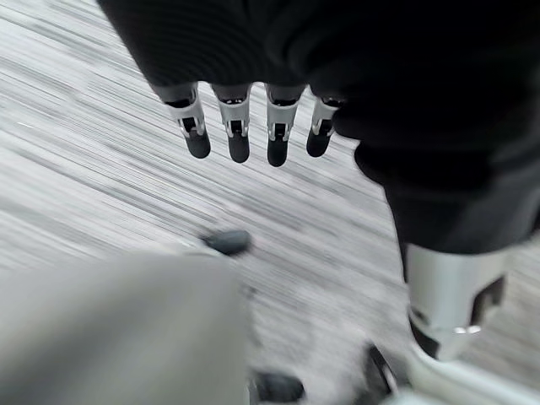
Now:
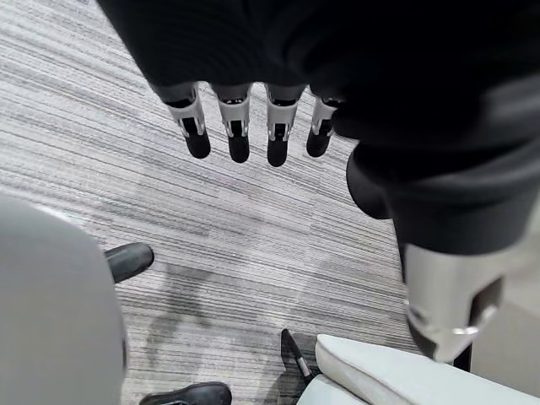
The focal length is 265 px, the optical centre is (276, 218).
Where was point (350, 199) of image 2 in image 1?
hidden
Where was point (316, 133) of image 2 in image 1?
on the gripper
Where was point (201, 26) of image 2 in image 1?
on the gripper
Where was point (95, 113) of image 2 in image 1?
hidden
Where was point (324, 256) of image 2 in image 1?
hidden
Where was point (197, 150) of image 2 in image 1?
on the gripper
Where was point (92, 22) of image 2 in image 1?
hidden
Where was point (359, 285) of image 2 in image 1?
hidden
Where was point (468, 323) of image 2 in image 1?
on the gripper
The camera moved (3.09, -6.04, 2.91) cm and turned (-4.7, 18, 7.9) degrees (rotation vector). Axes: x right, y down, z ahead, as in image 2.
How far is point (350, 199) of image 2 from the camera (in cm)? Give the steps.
In image 1: hidden, so can't triangulate
Estimated depth ≈ 79.8 cm
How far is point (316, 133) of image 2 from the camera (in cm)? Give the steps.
In image 1: it moves with the camera, so can't triangulate
Estimated depth ≈ 15.3 cm
